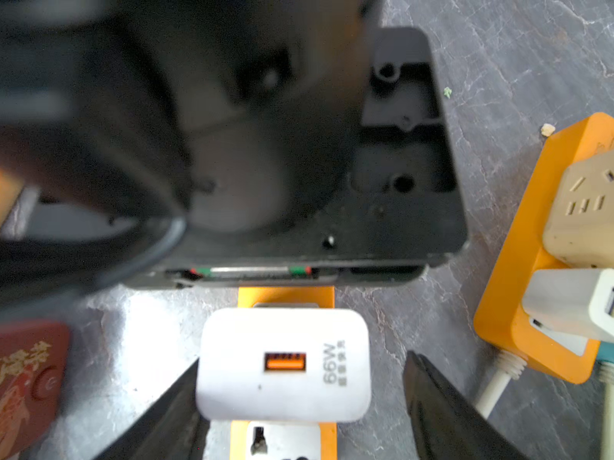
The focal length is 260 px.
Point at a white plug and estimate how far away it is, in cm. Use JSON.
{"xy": [591, 304], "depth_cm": 11.0}
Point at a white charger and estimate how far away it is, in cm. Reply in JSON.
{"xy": [282, 366], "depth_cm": 7.8}
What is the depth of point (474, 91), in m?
0.197
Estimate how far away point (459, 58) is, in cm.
20.1
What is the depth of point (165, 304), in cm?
15.9
